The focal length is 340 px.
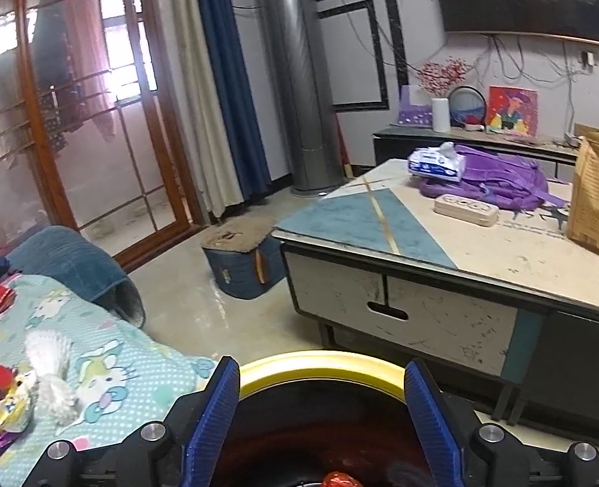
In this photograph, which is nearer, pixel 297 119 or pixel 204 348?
pixel 204 348

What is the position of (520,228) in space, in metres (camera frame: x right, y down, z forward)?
(0.497, -0.047, 0.658)

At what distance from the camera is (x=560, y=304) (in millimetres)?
440

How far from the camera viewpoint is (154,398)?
0.841 ft

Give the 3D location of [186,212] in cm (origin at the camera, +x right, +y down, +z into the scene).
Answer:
(-78.1, -22.5, 226.4)

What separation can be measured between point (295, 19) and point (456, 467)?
239.9cm

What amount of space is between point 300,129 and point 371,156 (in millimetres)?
567

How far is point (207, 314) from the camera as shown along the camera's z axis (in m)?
1.346

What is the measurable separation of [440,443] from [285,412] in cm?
28.2

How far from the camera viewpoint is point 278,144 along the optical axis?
2.489m

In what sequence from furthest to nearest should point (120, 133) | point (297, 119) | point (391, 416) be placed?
1. point (297, 119)
2. point (120, 133)
3. point (391, 416)

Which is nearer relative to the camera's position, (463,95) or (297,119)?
(463,95)

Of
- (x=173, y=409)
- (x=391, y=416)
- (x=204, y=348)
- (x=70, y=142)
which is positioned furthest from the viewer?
(x=70, y=142)

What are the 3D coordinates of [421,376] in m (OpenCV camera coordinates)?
(0.039, 0.042, 0.097)

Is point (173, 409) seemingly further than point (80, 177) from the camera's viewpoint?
No

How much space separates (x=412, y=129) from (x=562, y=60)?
1022mm

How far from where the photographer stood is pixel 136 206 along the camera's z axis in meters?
2.024

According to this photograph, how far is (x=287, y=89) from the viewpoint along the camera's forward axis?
7.054 ft

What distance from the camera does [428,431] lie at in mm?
81

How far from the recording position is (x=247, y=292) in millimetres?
1377

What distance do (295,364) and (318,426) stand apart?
3.63 inches

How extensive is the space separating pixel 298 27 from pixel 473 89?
45.68 inches

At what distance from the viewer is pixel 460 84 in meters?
1.694
